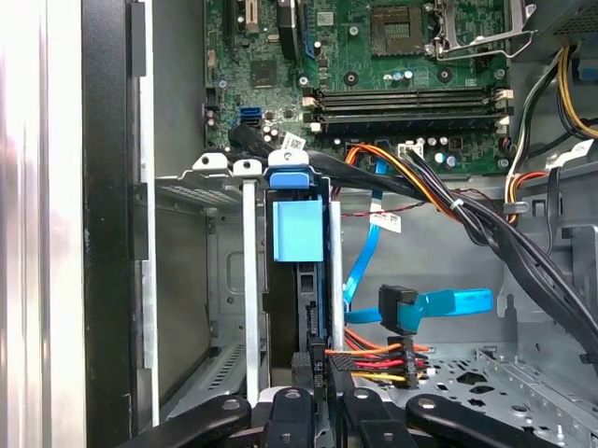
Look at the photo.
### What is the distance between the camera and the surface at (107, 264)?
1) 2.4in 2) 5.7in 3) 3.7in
2)

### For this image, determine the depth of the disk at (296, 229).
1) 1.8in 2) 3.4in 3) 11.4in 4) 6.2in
4)

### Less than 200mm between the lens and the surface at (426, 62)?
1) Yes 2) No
2)

